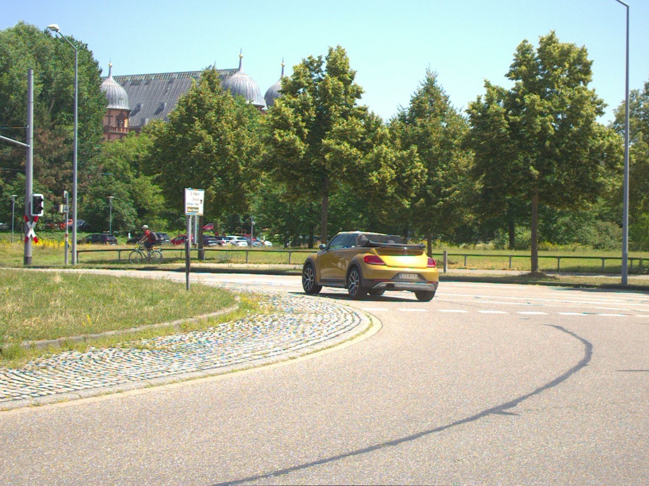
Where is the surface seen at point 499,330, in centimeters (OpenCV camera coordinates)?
(256, 127, 2030)

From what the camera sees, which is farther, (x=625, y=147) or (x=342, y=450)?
(x=625, y=147)

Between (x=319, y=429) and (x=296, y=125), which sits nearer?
(x=319, y=429)

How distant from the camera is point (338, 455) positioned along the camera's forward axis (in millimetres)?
8998

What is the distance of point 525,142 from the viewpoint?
49.8 meters

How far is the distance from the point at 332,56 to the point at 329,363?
4470cm

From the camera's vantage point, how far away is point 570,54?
50711 mm

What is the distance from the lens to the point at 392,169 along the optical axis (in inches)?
2231

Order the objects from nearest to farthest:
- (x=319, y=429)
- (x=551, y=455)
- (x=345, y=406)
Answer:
(x=551, y=455), (x=319, y=429), (x=345, y=406)

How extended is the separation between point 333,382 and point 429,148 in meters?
45.3

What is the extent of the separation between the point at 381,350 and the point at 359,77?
1666 inches

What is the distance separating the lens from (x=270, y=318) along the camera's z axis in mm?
19646

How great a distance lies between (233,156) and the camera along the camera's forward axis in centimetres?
5820

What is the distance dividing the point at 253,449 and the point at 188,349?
5775mm

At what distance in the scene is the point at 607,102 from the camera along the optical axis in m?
52.3

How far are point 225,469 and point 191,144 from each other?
6022 cm

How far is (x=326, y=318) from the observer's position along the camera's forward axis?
66.9ft

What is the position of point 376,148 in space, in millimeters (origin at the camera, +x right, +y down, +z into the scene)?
(2181, -3963, 58365)

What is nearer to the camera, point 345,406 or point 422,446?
point 422,446

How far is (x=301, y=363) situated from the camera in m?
14.7

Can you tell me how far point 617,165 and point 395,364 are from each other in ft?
149

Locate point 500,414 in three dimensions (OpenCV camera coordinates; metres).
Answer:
(1.42, 1.37, 11.23)

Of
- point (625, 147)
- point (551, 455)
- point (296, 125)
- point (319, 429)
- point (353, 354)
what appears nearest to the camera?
point (551, 455)
